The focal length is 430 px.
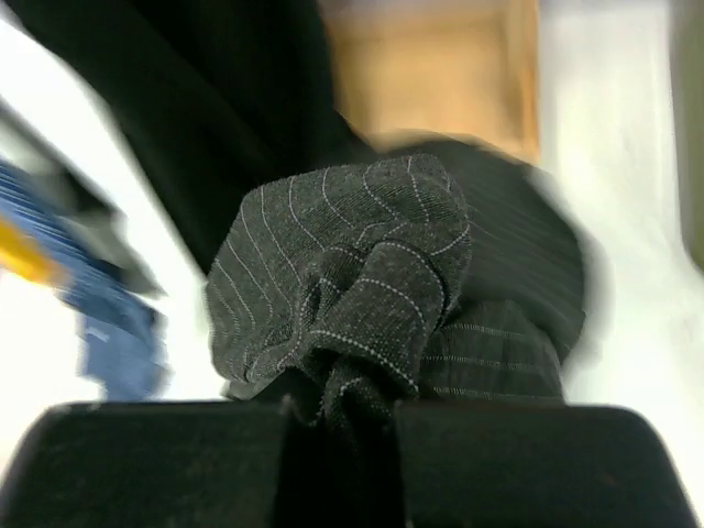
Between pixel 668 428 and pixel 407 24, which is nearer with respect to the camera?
pixel 668 428

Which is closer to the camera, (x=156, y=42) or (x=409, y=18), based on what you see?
(x=156, y=42)

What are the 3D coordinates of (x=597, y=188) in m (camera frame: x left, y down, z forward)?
(-0.250, -0.083, 0.442)

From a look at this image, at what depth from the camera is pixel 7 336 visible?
0.614 metres

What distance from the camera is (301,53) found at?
0.369m

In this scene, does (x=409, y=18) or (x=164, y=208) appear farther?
(x=409, y=18)

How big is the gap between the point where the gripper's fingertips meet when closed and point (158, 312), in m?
0.262

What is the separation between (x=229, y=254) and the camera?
141 mm

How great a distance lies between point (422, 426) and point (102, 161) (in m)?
0.244

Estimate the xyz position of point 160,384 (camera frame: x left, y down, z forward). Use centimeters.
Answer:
(22.8, 13.4, 49.7)

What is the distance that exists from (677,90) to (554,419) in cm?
54.2

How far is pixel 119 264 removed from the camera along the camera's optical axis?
0.289 m

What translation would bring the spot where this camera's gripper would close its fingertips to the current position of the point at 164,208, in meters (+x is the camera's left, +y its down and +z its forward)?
(0.112, -0.055, 0.105)

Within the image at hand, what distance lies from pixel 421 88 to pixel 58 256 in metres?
0.445

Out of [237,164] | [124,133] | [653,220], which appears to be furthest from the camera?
[653,220]

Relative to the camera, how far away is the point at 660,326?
0.386m

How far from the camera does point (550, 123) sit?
48.2 centimetres

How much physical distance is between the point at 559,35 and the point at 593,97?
10.1 centimetres

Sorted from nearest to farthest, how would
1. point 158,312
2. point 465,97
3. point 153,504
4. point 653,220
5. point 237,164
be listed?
point 153,504 → point 237,164 → point 158,312 → point 653,220 → point 465,97

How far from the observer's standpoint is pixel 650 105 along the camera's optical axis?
1.494 feet

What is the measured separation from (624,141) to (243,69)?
0.392 meters

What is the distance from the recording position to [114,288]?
31.6 cm

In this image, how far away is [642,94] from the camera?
1.516 ft

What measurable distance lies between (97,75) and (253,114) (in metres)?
0.133

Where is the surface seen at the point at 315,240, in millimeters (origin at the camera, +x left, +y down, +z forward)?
(11, -8, 118)

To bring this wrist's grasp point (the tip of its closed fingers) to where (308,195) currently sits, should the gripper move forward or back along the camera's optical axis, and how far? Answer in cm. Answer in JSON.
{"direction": "back", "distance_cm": 2.6}

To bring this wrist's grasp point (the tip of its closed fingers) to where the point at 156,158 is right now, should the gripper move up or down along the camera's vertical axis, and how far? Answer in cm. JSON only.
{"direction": "up", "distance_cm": 8.0}
